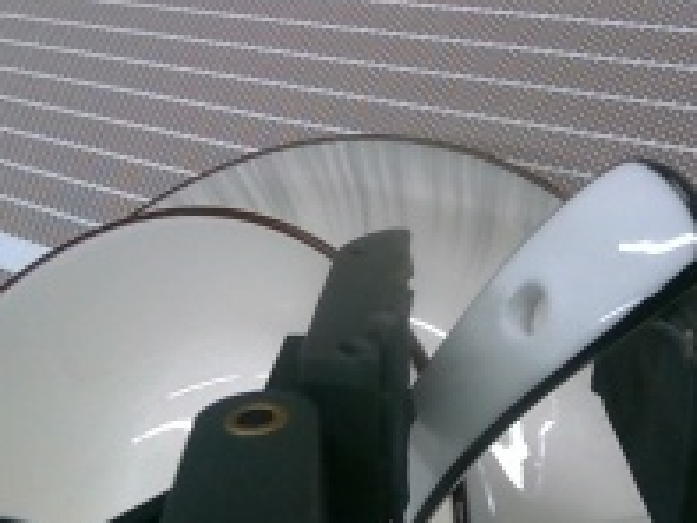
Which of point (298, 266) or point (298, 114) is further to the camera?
point (298, 114)

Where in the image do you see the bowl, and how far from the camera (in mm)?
(93,397), 168 mm

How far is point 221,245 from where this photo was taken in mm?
143

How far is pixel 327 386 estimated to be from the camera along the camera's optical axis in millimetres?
76

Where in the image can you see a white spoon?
(536, 344)

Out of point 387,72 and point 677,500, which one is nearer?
point 677,500

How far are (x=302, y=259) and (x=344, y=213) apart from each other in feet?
0.22

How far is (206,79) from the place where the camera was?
0.886 feet

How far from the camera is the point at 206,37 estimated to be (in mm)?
281

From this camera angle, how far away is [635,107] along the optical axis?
0.20 metres

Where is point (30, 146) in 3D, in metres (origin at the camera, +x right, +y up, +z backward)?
(-0.113, 0.042, -0.290)

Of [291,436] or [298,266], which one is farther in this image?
[298,266]

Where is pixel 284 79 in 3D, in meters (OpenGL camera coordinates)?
(-0.020, 0.060, -0.256)

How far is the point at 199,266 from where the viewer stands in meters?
0.15

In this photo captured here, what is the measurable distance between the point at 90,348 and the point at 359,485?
0.10 metres

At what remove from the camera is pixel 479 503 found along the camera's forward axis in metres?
0.17

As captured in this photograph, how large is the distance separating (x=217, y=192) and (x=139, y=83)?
0.10 m

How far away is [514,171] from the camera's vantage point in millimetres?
168

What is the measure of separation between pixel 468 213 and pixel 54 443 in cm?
10.2
